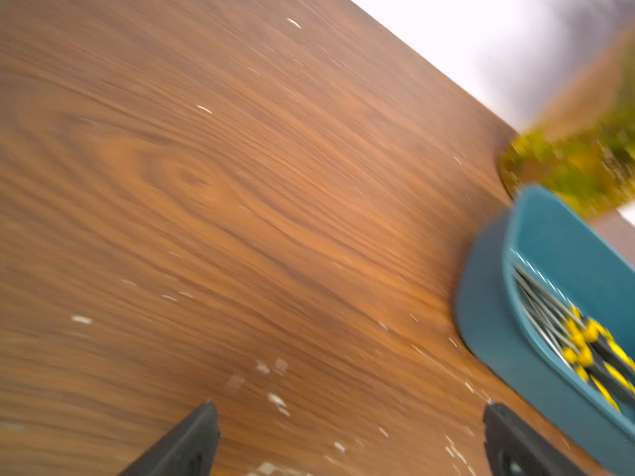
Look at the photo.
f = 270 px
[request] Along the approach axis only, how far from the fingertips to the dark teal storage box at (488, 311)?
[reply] ~86mm
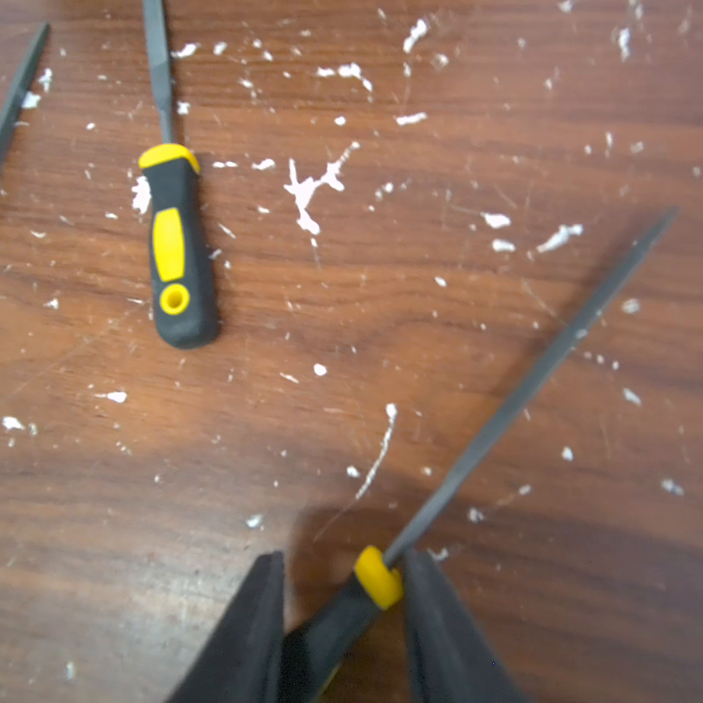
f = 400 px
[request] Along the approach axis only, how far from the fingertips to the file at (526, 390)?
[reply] ~32mm
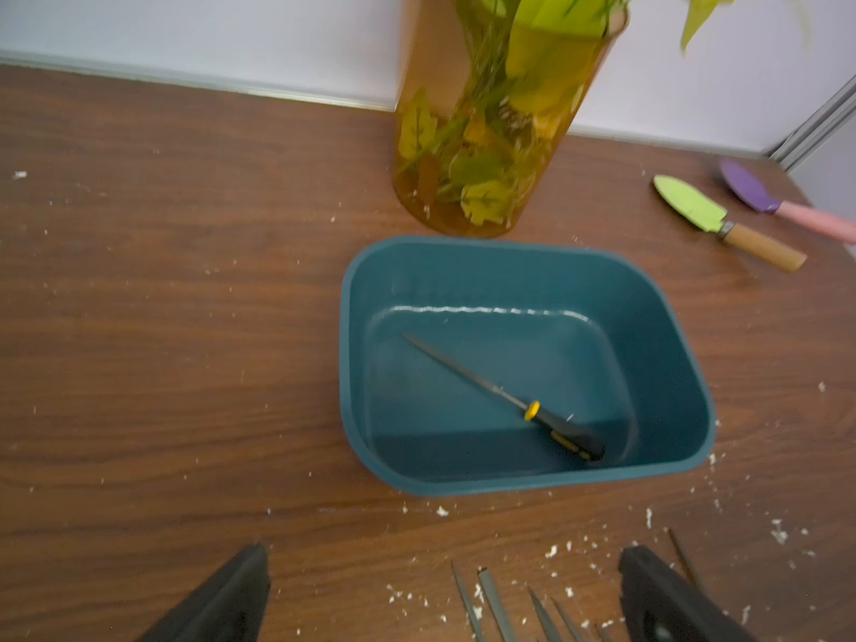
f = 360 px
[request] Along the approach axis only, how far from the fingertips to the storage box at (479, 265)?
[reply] ~218mm
